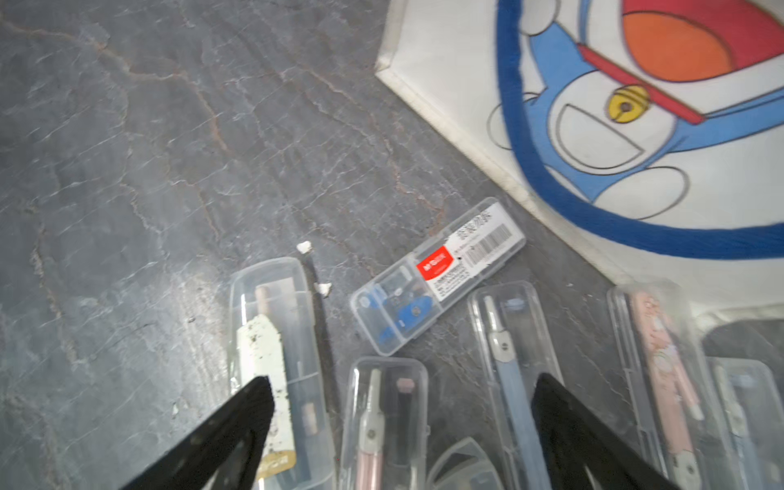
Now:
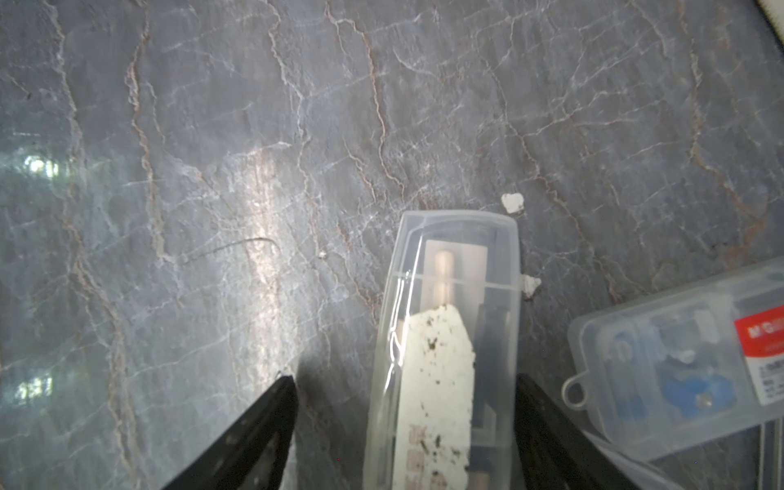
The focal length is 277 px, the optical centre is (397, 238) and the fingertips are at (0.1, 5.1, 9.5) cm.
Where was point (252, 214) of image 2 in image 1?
[137, 312]
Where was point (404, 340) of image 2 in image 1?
[238, 342]
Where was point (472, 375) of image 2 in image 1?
[280, 346]
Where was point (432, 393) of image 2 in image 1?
[259, 364]
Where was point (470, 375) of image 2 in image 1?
[279, 346]
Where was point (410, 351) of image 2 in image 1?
[242, 346]
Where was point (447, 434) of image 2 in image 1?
[271, 383]
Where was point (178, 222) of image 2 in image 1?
[84, 336]
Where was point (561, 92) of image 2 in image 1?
[318, 180]
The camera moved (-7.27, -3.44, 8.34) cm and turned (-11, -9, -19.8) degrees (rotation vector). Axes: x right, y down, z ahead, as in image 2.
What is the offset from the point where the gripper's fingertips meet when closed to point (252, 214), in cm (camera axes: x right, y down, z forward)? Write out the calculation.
Match in image 1: (137, 312)
Lens distortion: small
With the camera's turn undone = (137, 312) rotated by (11, 9, 19.8) degrees = (209, 179)
Shift in x = 209 - 252 = -43 px
Pixels from centre = 209 - 397 = -188 px
Depth = (focal length · move right - pixels from centre · move ahead) / shift = (277 · (-7.27) - (-188) · 8.34) / (-43) = (-2013.79 - (-1567.92)) / (-43) = -445.87 / (-43) = 10.4 cm
Right of the camera = (x - centre x) · depth / focal length = (252 - 397) · 10.4 / 277 = -5.4 cm
Down from the camera = (y - centre y) · depth / focal length = (214 - 238) · 10.4 / 277 = -0.9 cm
From the fingertips = (right, down, depth) - fingertips = (-5.4, -0.9, 10.4) - (0.1, 5.1, 9.5) = (-5.5, -6.0, 0.9) cm
Between the fingers? no
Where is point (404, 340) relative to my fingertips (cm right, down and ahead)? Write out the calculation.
Match in image 1: (238, 342)
Lens distortion: small
With the camera's turn undone = (238, 342) rotated by (11, 9, 19.8) degrees = (281, 235)
Shift in x = 281 - 404 = -123 px
Pixels from centre = 281 - 397 = -116 px
Depth = (focal length · move right - pixels from centre · move ahead) / shift = (277 · (-7.27) - (-116) · 8.34) / (-123) = (-2013.79 - (-967.44)) / (-123) = -1046.35 / (-123) = 8.5 cm
Right of the camera ≈ 0.2 cm
Down from the camera ≈ 2.9 cm
From the fingertips = (right, down, depth) - fingertips = (0.2, 2.9, 8.5) - (0.1, 5.1, 9.5) = (0.1, -2.2, -1.0) cm
Between the fingers? no
